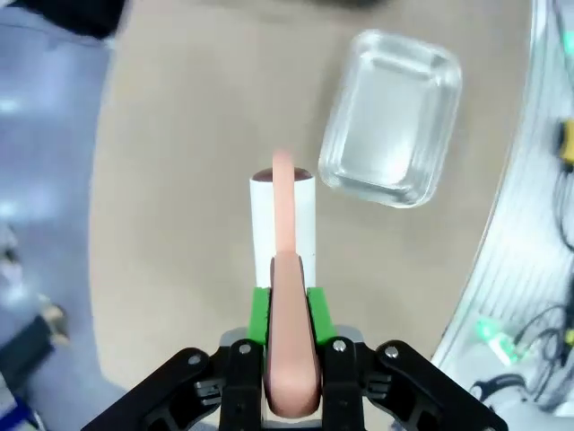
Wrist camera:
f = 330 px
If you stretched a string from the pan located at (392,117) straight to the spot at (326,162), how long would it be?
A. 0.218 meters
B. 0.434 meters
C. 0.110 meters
C
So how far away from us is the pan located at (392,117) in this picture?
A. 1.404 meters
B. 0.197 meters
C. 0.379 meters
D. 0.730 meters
C
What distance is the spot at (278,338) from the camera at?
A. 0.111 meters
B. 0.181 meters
A
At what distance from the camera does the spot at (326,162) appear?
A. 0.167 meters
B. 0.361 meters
B
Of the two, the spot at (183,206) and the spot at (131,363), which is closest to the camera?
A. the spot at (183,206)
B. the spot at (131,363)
A
